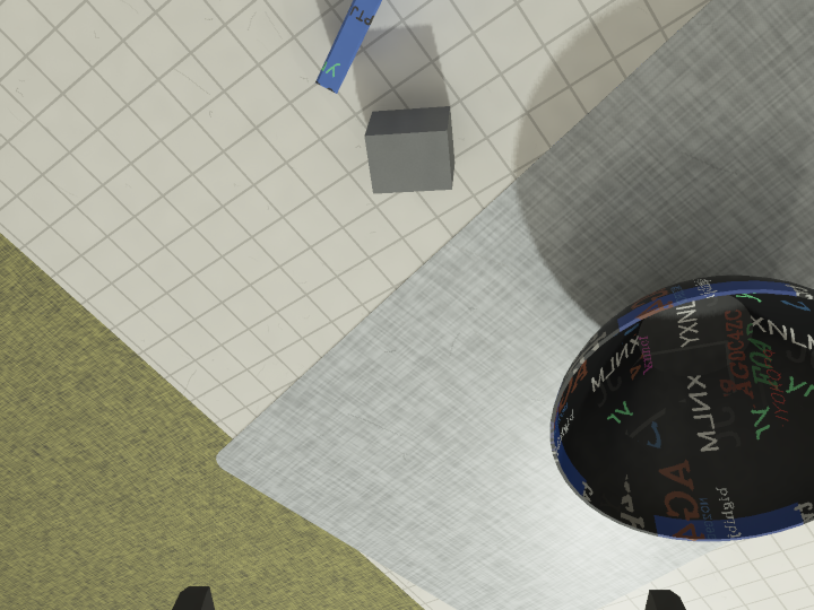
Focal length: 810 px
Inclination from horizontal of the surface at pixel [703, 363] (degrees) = 0
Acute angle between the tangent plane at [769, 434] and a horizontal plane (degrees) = 53
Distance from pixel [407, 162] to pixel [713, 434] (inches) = 7.6
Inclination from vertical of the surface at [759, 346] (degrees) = 44
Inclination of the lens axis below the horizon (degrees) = 54
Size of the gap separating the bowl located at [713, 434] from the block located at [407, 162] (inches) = 3.1
